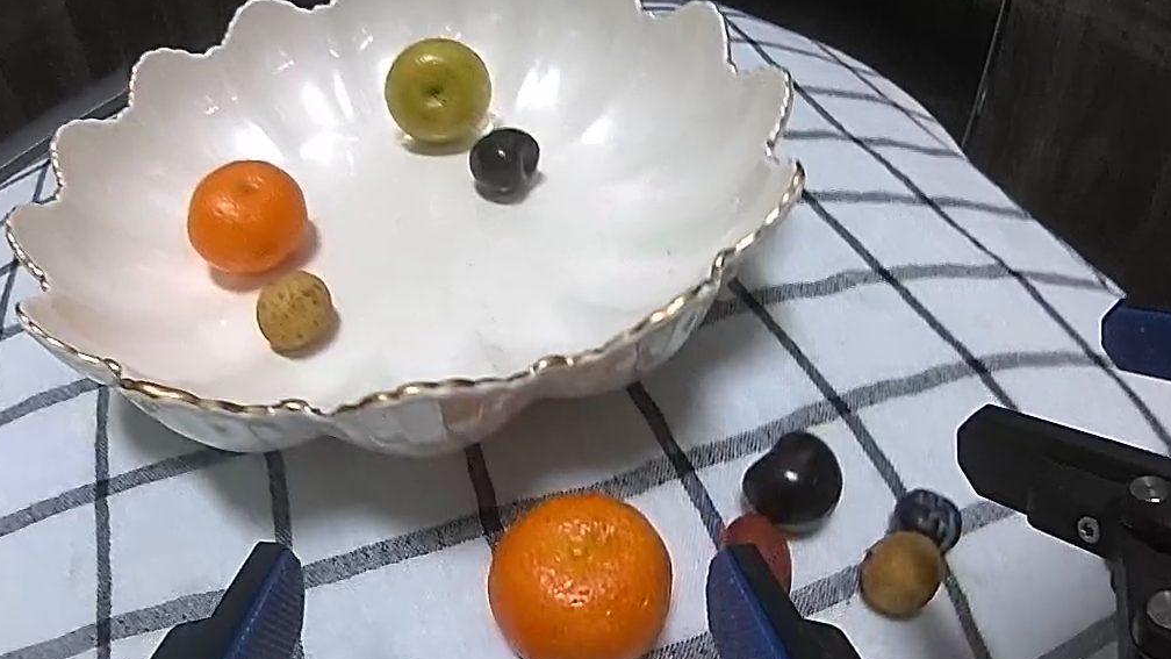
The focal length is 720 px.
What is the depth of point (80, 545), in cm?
19.6
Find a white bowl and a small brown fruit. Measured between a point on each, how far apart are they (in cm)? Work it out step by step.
White bowl: pixel (476, 309), depth ≈ 24.4 cm
Small brown fruit: pixel (295, 315), depth ≈ 22.4 cm
Offset in the image plane ≈ 5.8 cm
Depth offset = 24.4 - 22.4 = 2.0 cm
Distance = √(offset in the image plane² + depth offset²) = √(5.8² + 2.0²) = 6.1 cm
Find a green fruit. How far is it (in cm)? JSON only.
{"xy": [438, 90], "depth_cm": 28.7}
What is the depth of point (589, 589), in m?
0.15
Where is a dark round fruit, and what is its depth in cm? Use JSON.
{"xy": [792, 488], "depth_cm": 17.7}
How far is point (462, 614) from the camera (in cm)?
18.1
